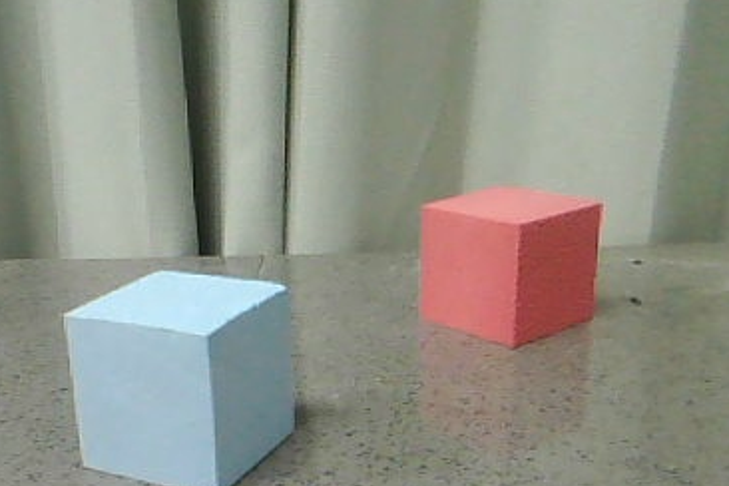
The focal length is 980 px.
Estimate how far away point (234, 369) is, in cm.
34.1
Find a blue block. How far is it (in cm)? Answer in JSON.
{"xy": [180, 353], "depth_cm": 32.9}
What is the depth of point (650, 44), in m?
0.576
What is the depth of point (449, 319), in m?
0.491
